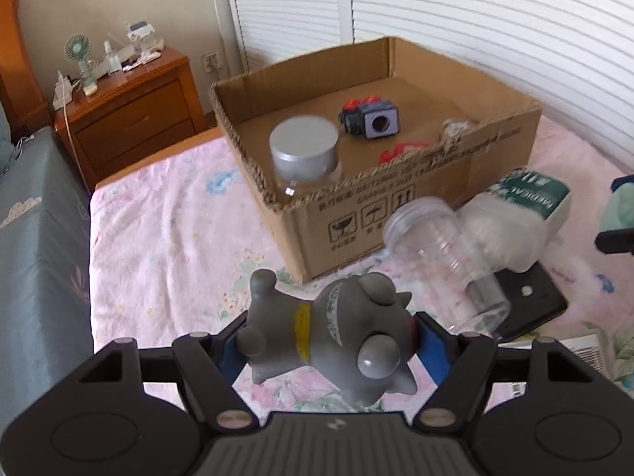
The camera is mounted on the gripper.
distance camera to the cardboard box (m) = 0.236
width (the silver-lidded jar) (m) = 0.037
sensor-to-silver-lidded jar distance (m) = 0.183
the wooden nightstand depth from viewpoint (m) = 0.880
